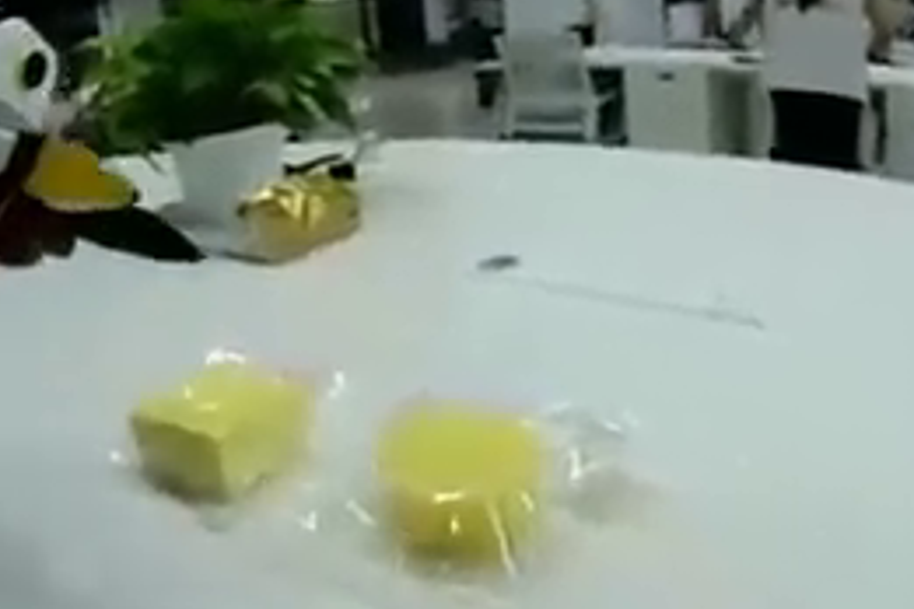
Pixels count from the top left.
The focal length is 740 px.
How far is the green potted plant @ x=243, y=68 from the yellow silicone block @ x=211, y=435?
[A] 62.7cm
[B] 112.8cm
[A] 62.7cm
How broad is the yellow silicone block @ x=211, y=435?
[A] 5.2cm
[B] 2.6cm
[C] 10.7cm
[C] 10.7cm
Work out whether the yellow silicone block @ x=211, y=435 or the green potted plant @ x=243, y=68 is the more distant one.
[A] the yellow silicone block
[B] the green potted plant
[B] the green potted plant
